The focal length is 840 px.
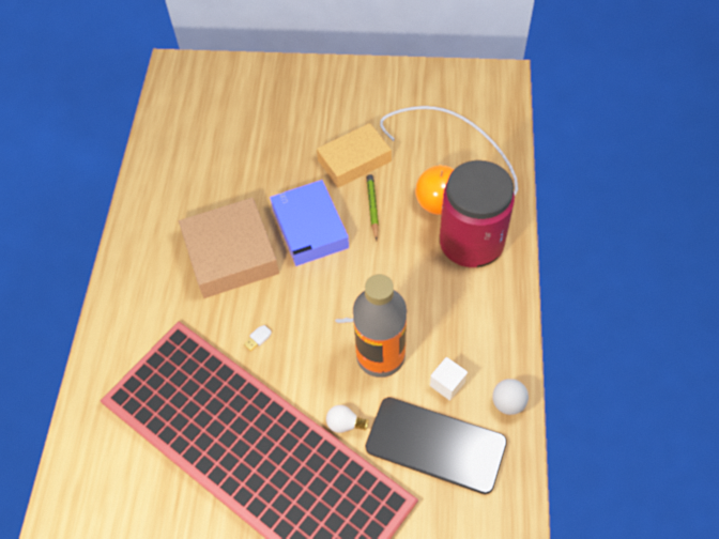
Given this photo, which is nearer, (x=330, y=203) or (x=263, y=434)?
(x=263, y=434)

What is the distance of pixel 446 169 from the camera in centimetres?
107.3

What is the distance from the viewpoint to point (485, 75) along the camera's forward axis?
48.37 inches

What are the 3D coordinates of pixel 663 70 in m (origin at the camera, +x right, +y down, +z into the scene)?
(0.850, -0.557, 2.354)

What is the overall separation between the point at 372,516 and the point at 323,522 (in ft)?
0.172

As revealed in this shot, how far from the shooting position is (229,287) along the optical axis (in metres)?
1.049

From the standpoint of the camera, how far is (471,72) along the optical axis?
4.044ft

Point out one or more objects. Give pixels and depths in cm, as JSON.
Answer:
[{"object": "box", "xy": [309, 222], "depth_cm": 107.1}, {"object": "ball", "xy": [510, 397], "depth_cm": 93.1}, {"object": "bulb", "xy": [345, 419], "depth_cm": 93.4}]

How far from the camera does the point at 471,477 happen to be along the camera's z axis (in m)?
0.916

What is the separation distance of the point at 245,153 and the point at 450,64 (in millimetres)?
333

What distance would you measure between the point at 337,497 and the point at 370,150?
1.527 ft

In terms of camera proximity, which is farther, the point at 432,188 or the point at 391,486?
the point at 432,188

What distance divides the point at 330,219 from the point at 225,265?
5.72 inches

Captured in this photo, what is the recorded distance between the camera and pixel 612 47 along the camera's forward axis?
2.405 metres

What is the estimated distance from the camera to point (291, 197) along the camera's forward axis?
1.092 meters

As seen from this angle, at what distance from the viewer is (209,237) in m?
1.054

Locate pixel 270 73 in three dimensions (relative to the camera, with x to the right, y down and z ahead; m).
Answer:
(-0.132, -0.290, 1.244)
